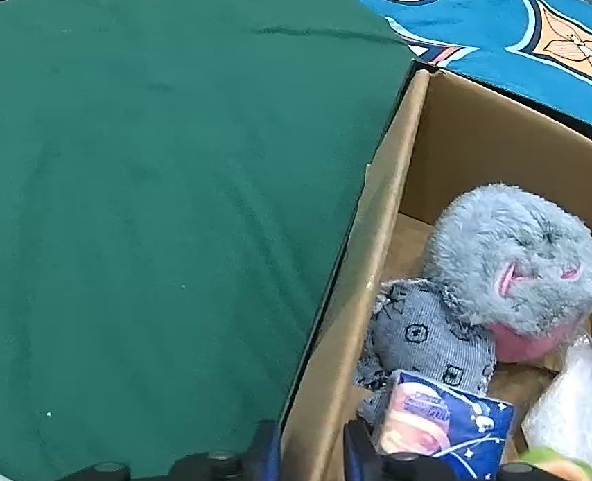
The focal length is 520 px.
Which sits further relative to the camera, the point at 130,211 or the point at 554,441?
the point at 130,211

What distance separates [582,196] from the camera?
235 millimetres

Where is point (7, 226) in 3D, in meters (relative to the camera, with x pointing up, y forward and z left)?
(0.013, 0.282, 0.176)

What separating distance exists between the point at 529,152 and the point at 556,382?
0.361 feet

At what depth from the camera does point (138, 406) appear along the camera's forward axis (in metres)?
0.22

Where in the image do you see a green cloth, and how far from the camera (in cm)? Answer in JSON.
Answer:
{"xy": [57, 181], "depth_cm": 30.8}

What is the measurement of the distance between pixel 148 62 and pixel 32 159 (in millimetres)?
129

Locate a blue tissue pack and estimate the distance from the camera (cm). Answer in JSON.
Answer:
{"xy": [448, 423], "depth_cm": 17.7}

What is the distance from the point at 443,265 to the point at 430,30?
354mm

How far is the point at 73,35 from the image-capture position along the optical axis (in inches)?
16.37

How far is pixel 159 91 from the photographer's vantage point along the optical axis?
369mm

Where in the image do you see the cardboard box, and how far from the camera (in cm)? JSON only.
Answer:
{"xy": [369, 292], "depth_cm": 14.1}

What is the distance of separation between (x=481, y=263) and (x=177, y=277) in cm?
15.5

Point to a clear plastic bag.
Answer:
(584,403)

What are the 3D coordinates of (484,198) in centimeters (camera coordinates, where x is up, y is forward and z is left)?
(2.0, 21.3, -8.1)

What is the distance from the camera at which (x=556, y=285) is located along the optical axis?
0.19m

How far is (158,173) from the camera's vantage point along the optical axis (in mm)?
317

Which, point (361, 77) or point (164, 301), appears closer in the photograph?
point (164, 301)

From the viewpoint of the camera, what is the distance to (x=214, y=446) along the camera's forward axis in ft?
0.70

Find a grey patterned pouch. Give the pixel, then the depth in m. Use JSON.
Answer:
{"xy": [424, 333], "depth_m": 0.203}

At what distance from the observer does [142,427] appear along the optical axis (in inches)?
8.54

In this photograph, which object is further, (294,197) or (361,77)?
(361,77)
